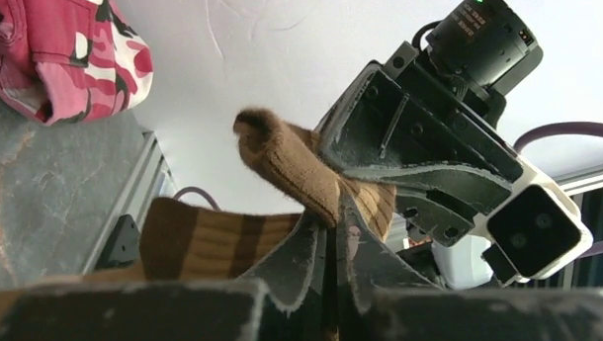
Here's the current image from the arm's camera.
- which one is more distant pixel column 128, row 165 or pixel column 492, row 250
[A] pixel column 492, row 250
[B] pixel column 128, row 165
- [B] pixel column 128, row 165
- Identify the one closer to the camera: pixel column 359, row 20 or pixel column 76, row 41.
[A] pixel column 76, row 41
[B] pixel column 359, row 20
- [A] pixel column 76, row 41
- Using depth, how far is pixel column 492, row 250 from pixel column 76, row 41?
[A] 386 millimetres
[B] 699 millimetres
- [A] 386 millimetres
